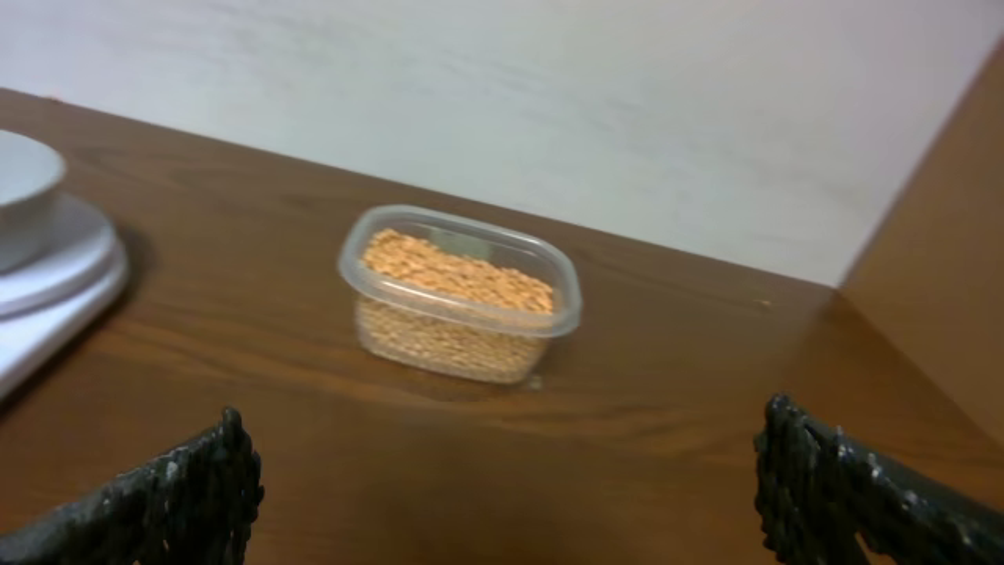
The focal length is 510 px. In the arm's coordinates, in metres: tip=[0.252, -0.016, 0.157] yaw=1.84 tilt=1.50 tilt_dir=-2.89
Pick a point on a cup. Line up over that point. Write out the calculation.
Cup: pixel (33, 165)
Going straight down, the gripper lands: below the picture
Offset right in the picture ≈ -0.258 m
Offset up in the picture ≈ 0.219 m
Picture right, in the arm's axes = (cos(yaw), sin(yaw)) = (cos(1.84), sin(1.84)) = (-0.266, 0.964)
Picture up, in the arm's axes = (-sin(yaw), cos(yaw)) = (-0.964, -0.266)
Move = offset right · picture right + offset up · picture up = -0.258 · (-0.266, 0.964) + 0.219 · (-0.964, -0.266) = (-0.142, -0.307) m
Target = tip + move = (0.252, -0.016) + (-0.142, -0.307) = (0.110, -0.323) m
Distance to move = √((-0.142)² + (-0.307)²) = 0.338 m
Lined up already (within 0.02 m)? 0.338 ≥ 0.02, so no
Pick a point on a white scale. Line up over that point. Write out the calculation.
White scale: pixel (57, 291)
Going straight down, the gripper lands: below the picture
Offset right in the picture ≈ -0.223 m
Offset up in the picture ≈ 0.174 m
Picture right, in the arm's axes = (cos(yaw), sin(yaw)) = (cos(1.84), sin(1.84)) = (-0.266, 0.964)
Picture up, in the arm's axes = (-sin(yaw), cos(yaw)) = (-0.964, -0.266)
Move = offset right · picture right + offset up · picture up = -0.223 · (-0.266, 0.964) + 0.174 · (-0.964, -0.266) = (-0.108, -0.261) m
Target = tip + move = (0.252, -0.016) + (-0.108, -0.261) = (0.144, -0.277) m
Distance to move = √((-0.108)² + (-0.261)²) = 0.282 m
Lined up already (within 0.02 m)? 0.282 ≥ 0.02, so no
